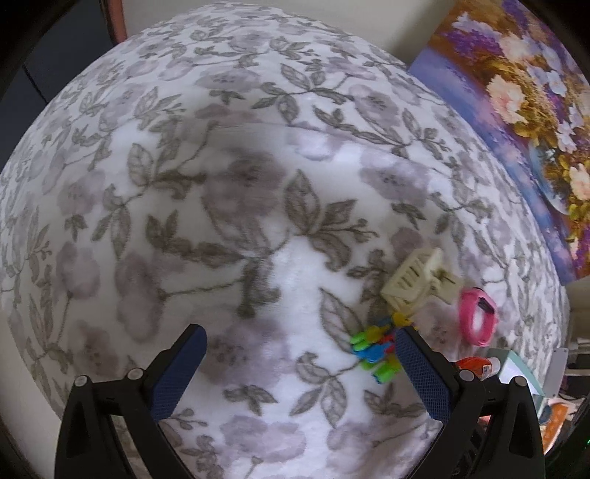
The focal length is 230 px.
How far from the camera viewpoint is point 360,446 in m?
0.14

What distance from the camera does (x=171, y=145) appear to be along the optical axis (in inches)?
5.99

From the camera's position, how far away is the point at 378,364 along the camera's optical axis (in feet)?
0.43

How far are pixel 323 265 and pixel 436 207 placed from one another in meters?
0.13

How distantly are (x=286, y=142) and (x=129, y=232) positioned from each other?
0.466ft

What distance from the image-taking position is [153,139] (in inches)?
5.91

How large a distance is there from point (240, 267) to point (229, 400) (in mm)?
94

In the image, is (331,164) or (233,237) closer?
(233,237)

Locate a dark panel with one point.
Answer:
(37,74)

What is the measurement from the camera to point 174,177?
149mm

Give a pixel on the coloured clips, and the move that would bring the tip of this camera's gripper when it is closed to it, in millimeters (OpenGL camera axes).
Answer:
[372,354], offset (45, -23, 7)

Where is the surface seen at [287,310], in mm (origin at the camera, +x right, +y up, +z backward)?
(-7, -35, -148)

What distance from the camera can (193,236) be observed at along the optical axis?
0.475ft

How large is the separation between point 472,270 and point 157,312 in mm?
284

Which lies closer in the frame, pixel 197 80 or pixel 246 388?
pixel 246 388

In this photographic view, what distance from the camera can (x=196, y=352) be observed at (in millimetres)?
93

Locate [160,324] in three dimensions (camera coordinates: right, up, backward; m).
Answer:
(-0.095, -0.045, -0.130)

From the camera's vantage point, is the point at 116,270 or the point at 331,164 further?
the point at 331,164

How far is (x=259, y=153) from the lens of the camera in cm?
16.4
